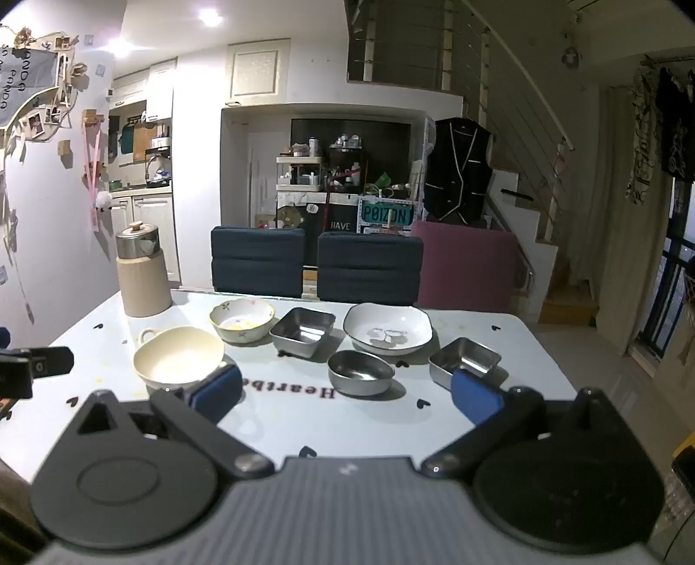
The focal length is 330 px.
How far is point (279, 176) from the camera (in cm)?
255.0
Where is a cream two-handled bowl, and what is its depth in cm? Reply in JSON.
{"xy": [178, 357], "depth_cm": 58.9}
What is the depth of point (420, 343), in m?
0.677
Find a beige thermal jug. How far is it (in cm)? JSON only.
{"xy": [141, 272], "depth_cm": 69.7}
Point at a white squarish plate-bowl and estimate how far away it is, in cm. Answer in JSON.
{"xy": [388, 328], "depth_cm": 76.5}
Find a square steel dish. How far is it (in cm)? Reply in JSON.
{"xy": [303, 331], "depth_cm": 73.4}
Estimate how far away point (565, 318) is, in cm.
243.7
